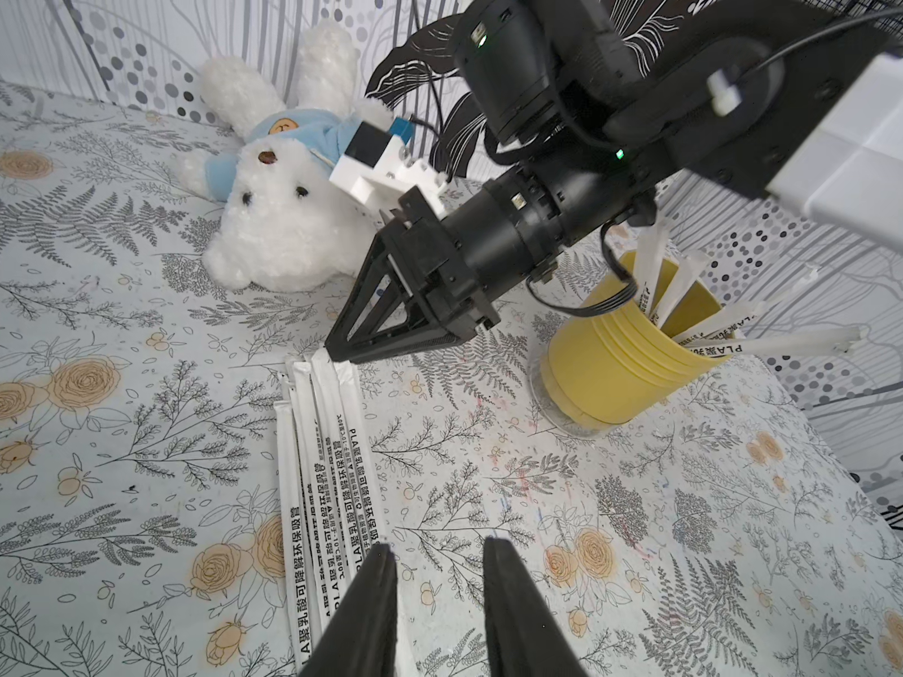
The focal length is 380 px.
The plush bear is the target. How far do I shift sideways and vertically to align, in millimeters? No need to be exact.

left by 117 / up by 18

Relative to my gripper, is the yellow cup on the left or the right?

right

How far forward along the tool axis does the plush bear sit relative to the gripper's fingertips, in millimeters? No need to be exact. Number only.

261

How much does the wrist need to advance for the fingertips to be even with the yellow cup, in millimeters? No need to be exact. Number only.

207

